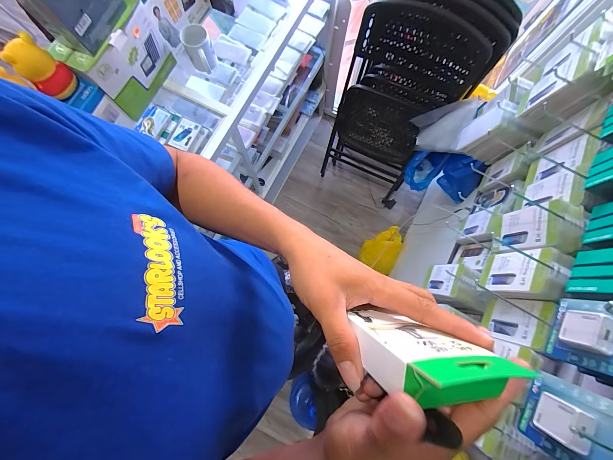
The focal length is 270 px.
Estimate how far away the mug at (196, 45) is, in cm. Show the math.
Edge pixels: (189, 24), (209, 73)
True span ≈ 15.8 cm
Span in the image = √((209 − 189)² + (73 − 24)²) = 53 px
Depth = focal length × true span ÷ span in the image = 270 × 15.8 ÷ 53 = 80.5 cm
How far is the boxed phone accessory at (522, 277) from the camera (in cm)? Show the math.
Edge pixels: (484, 270), (570, 275)
True span ≈ 17.2 cm
Span in the image = √((570 − 484)² + (275 − 270)²) = 86 px
Depth = focal length × true span ÷ span in the image = 270 × 17.2 ÷ 86 = 54.0 cm
